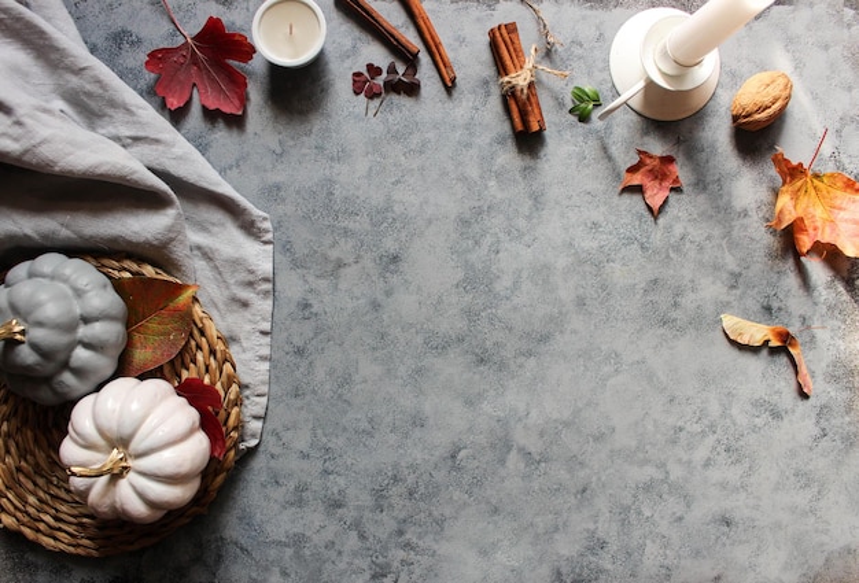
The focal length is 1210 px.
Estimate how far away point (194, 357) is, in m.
0.694
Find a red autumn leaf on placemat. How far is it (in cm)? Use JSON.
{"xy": [154, 321], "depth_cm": 68.3}
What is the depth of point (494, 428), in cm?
74.3
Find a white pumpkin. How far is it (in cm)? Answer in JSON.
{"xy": [135, 450], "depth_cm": 65.4}
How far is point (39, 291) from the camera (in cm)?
65.1
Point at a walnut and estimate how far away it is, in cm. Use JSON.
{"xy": [760, 100], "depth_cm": 73.3}
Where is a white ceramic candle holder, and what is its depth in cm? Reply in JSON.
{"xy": [657, 69], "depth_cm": 73.3}
